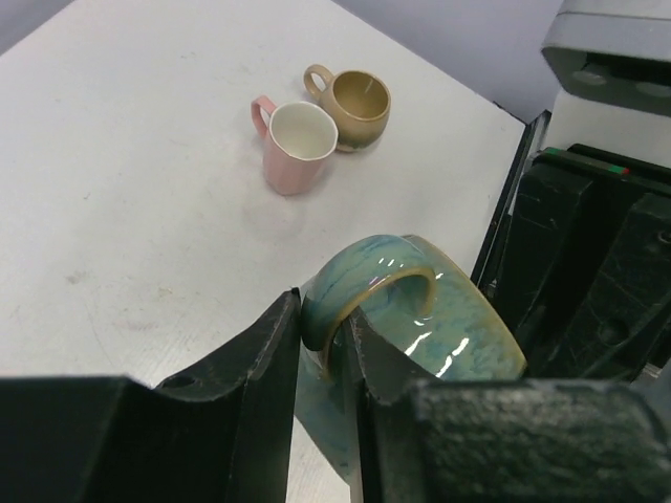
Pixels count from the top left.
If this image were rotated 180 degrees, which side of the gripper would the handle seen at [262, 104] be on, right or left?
right
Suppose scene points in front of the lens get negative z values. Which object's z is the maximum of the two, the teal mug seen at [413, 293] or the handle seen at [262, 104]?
the teal mug
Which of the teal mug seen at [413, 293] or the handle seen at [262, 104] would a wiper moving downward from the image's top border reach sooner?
the handle
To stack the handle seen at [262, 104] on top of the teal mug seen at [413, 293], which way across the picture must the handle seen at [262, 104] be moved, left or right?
right
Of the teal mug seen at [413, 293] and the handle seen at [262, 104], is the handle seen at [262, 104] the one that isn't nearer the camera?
yes
